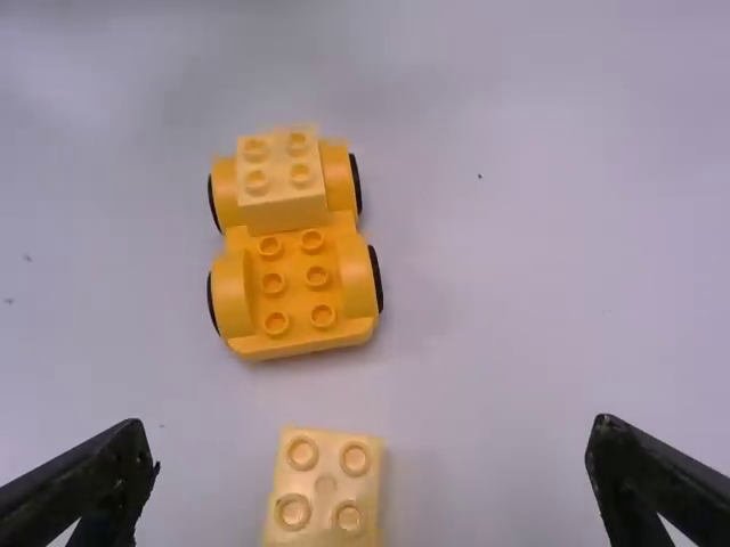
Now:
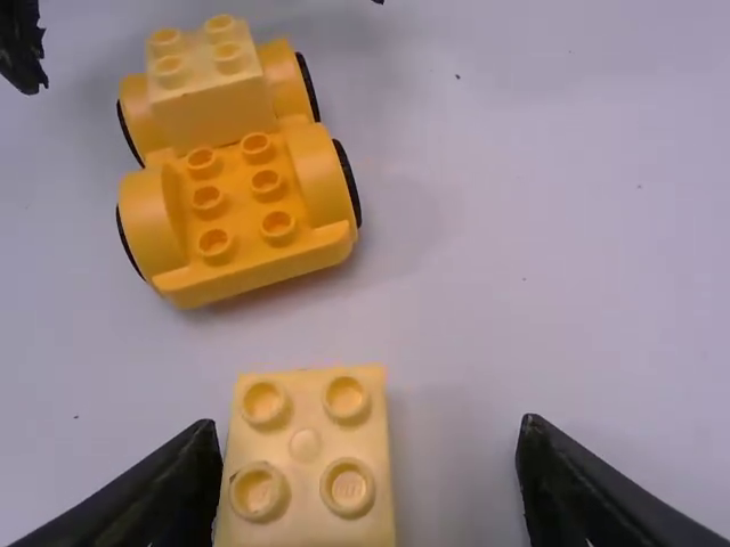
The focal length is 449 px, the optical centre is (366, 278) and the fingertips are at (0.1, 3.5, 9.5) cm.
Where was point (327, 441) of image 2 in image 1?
[339, 485]
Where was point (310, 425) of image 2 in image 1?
[329, 472]
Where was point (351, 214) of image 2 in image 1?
[375, 308]
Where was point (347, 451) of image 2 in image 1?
[351, 494]
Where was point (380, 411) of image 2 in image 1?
[375, 471]
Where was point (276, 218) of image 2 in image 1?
[321, 308]
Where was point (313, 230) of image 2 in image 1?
[346, 320]
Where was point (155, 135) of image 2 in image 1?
[236, 216]
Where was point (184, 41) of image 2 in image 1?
[269, 152]
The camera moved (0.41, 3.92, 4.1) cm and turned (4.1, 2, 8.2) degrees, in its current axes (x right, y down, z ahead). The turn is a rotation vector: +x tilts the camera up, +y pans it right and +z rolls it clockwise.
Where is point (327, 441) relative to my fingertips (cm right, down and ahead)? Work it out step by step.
In image 1: (339, 485)
Lens distortion: small
Without the rotation = (339, 485) rotated by (-4.1, -2, -8.2) degrees = (355, 529)
Disparity in y = 529 - 441 = 88 px
Pixels from centre = 529 - 278 = 251 px
Depth = (focal length × move down - pixels from centre × move ahead) / disparity = (449 × 3.92 - 251 × 4.1) / 88 = (1760.08 - 1029.1) / 88 = 730.98 / 88 = 8.3 cm
Right of the camera = (x - centre x) × depth / focal length = (327 - 366) × 8.3 / 449 = -0.7 cm
Down from the camera = (y - centre y) × depth / focal length = (441 - 278) × 8.3 / 449 = 3.0 cm
Offset = (right, down, depth) - fingertips = (-0.7, 3.0, 8.3) - (0.1, 3.5, 9.5) = (-0.8, -0.5, -1.2) cm
Between the fingers? yes
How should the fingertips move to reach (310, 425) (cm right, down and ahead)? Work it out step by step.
In image 1: (329, 472)
Lens distortion: small
Without the rotation = (329, 472) rotated by (-4.1, -2, -8.2) degrees = (343, 516)
Disparity in y = 516 - 425 = 91 px
Pixels from centre = 516 - 278 = 238 px
Depth = (focal length × move down - pixels from centre × move ahead) / disparity = (449 × 3.92 - 238 × 4.1) / 91 = (1760.08 - 975.8) / 91 = 784.28 / 91 = 8.6 cm
Right of the camera = (x - centre x) × depth / focal length = (310 - 366) × 8.6 / 449 = -1.1 cm
Down from the camera = (y - centre y) × depth / focal length = (425 - 278) × 8.6 / 449 = 2.8 cm
Offset = (right, down, depth) - fingertips = (-1.1, 2.8, 8.6) - (0.1, 3.5, 9.5) = (-1.2, -0.7, -0.9) cm
Between the fingers? yes
